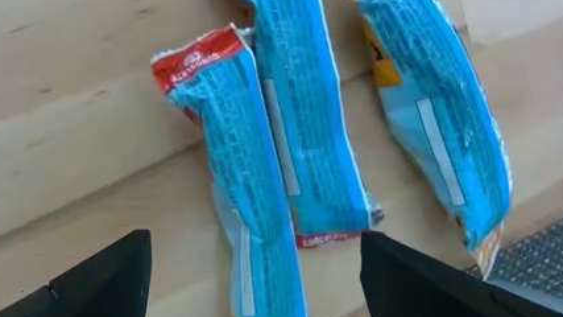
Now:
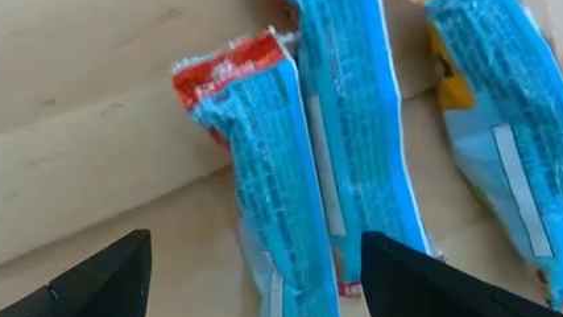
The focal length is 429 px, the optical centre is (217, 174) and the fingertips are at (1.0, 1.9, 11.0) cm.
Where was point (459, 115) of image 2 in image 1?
[390, 92]
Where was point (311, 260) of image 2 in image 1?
[272, 215]
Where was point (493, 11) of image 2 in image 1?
[411, 5]
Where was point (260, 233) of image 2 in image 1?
[229, 193]
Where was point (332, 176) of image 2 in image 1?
[287, 145]
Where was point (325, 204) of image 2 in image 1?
[282, 168]
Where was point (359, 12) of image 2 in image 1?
[303, 8]
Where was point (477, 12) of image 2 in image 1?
[399, 6]
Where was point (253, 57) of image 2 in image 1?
[218, 48]
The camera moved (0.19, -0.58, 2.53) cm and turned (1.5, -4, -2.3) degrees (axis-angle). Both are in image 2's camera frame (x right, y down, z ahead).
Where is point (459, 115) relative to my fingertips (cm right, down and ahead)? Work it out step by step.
Same point in image 1: (390, 92)
Lens distortion: small
Without the rotation = (390, 92) rotated by (-1.5, 4, 2.3) degrees = (428, 109)
Parallax in x = 428 - 459 = -31 px
Pixels from centre = 428 - 217 = 211 px
Depth = (focal length · move right - pixels from centre · move ahead) / parallax = (429 · 0.19 - 211 · 2.53) / (-31) = (81.51 - 533.83) / (-31) = -452.32 / (-31) = 14.6 cm
Right of the camera = (x - centre x) · depth / focal length = (459 - 217) · 14.6 / 429 = 8.2 cm
Down from the camera = (y - centre y) · depth / focal length = (115 - 174) · 14.6 / 429 = -2.0 cm
Offset = (right, down, depth) - fingertips = (8.2, -2.0, 14.6) - (1.0, 1.9, 11.0) = (7.2, -3.9, 3.6) cm
Would the fingertips close on that exact spot? no
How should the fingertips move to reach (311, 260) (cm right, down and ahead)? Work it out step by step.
Same point in image 1: (272, 215)
Lens distortion: small
Without the rotation = (272, 215) rotated by (-1.5, 4, 2.3) degrees = (301, 230)
Parallax in y = 230 - 260 = -30 px
Pixels from centre = 230 - 174 = 56 px
Depth = (focal length · move down - pixels from centre · move ahead) / parallax = (429 · (-0.58) - 56 · 2.53) / (-30) = (-248.82 - 141.68) / (-30) = -390.5 / (-30) = 13.0 cm
Right of the camera = (x - centre x) · depth / focal length = (311 - 217) · 13.0 / 429 = 2.8 cm
Down from the camera = (y - centre y) · depth / focal length = (260 - 174) · 13.0 / 429 = 2.6 cm
Offset = (right, down, depth) - fingertips = (2.8, 2.6, 13.0) - (1.0, 1.9, 11.0) = (1.8, 0.7, 2.0) cm
Would the fingertips close on that exact spot? no
